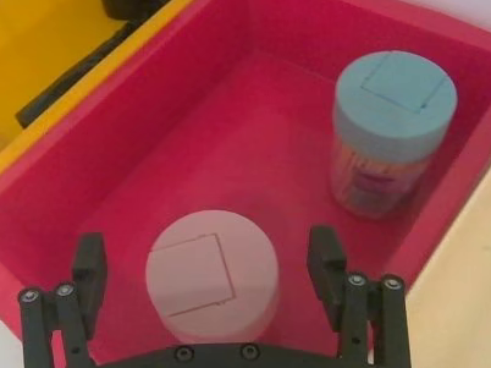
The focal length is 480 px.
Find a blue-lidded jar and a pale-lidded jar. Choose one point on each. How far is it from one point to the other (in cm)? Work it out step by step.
Blue-lidded jar: pixel (392, 122), depth ≈ 20.3 cm
Pale-lidded jar: pixel (210, 278), depth ≈ 17.7 cm
Difference in the image plane ≈ 9.8 cm
Depth difference = 20.3 - 17.7 = 2.6 cm
Straight-line distance = √(difference in the image plane² + depth difference²) = √(9.8² + 2.6²) = 10.1 cm
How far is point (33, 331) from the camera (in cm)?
13.7
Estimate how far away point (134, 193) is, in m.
0.304
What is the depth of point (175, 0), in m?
0.299
